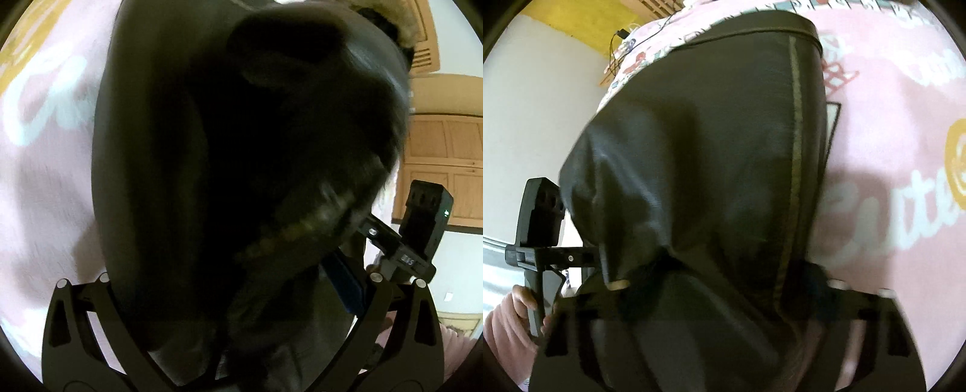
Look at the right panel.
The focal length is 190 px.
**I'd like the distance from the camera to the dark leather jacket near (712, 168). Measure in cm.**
Its depth is about 11.3 cm.

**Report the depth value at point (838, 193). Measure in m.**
0.098 m.

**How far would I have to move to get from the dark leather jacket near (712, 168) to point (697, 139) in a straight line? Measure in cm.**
2.4 cm or so.

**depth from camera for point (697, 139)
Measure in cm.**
Depth: 11.8 cm.

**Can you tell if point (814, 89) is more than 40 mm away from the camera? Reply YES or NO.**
YES

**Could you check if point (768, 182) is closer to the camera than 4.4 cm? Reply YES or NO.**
NO

